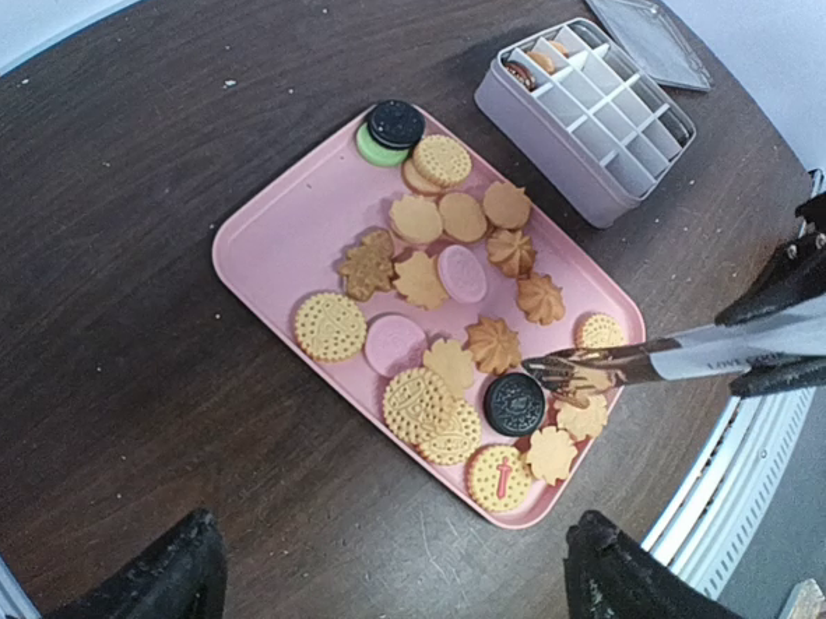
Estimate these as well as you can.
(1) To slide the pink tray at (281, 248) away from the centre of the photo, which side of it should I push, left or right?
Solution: Right.
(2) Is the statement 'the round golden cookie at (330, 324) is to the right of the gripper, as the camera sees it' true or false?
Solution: False.
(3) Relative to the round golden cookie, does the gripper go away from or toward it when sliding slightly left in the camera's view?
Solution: Toward.
